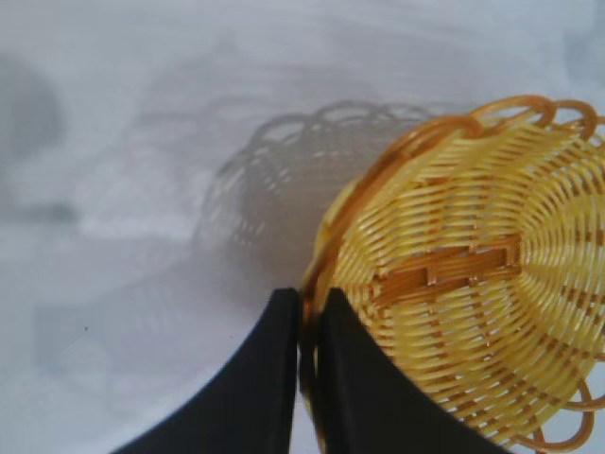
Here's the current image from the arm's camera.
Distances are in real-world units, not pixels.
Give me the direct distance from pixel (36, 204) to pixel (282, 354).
Close to 8.0 centimeters.
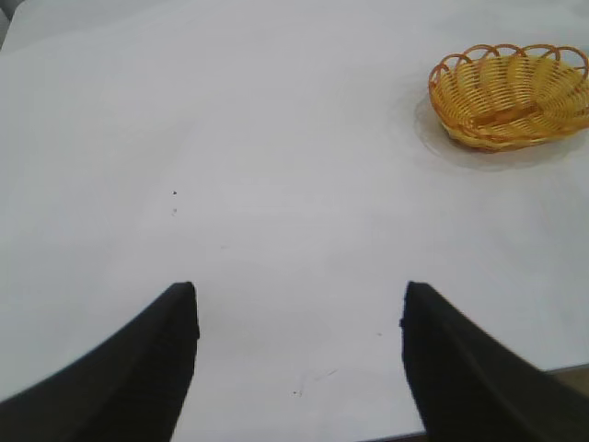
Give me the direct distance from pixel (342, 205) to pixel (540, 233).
Close to 14.5 centimeters.
